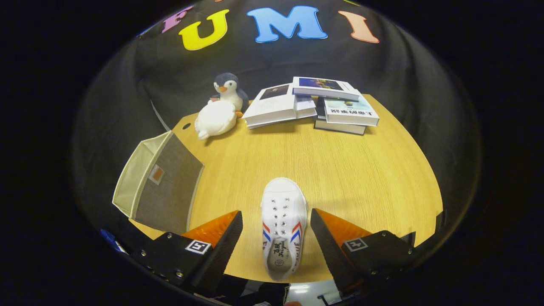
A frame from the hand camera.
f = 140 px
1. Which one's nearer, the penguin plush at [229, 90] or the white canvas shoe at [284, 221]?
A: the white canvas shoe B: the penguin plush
A: the white canvas shoe
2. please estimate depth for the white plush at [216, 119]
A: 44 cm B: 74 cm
A: 44 cm
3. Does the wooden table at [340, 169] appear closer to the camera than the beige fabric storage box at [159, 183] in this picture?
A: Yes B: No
B: No
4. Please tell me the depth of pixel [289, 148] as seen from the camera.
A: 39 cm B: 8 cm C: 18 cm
A: 39 cm
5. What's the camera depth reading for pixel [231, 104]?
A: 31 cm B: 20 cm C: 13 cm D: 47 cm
D: 47 cm
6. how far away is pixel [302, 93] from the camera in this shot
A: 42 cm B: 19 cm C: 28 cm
A: 42 cm
